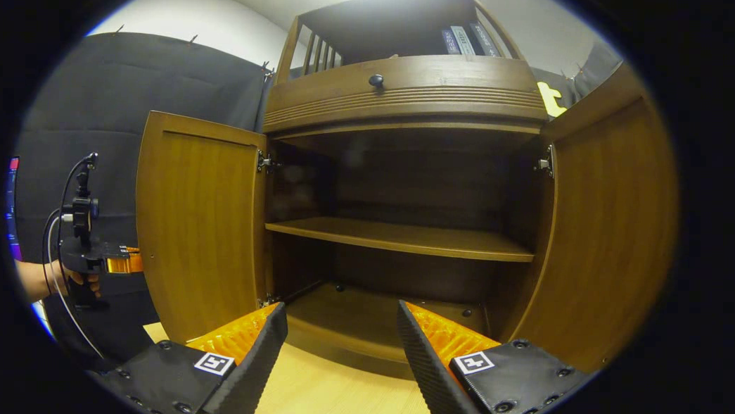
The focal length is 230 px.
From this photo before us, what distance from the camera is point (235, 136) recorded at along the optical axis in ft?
1.196

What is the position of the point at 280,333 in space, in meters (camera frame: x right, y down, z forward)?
(-0.054, 0.094, 0.118)

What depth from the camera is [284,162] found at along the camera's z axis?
1.607 ft

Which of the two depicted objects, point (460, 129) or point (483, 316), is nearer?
point (460, 129)

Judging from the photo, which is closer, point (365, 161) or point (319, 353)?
point (319, 353)

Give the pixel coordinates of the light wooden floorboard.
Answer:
(340, 410)

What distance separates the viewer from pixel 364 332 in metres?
0.463

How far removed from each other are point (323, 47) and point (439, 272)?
3.344ft

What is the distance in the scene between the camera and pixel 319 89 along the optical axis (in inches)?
14.65

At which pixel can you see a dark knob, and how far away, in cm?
(375, 80), 32.1 cm

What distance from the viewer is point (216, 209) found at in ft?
1.179

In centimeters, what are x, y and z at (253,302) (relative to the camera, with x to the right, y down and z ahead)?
(-26.6, 25.9, 44.3)

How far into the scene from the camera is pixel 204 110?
820mm

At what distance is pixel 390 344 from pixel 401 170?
511 mm

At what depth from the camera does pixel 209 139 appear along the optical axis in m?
0.321

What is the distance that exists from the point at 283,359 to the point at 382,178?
61.0 centimetres

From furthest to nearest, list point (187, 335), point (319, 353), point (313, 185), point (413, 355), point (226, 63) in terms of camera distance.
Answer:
point (226, 63), point (313, 185), point (319, 353), point (187, 335), point (413, 355)

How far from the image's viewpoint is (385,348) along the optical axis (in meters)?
0.390

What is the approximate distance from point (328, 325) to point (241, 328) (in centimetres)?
47.2
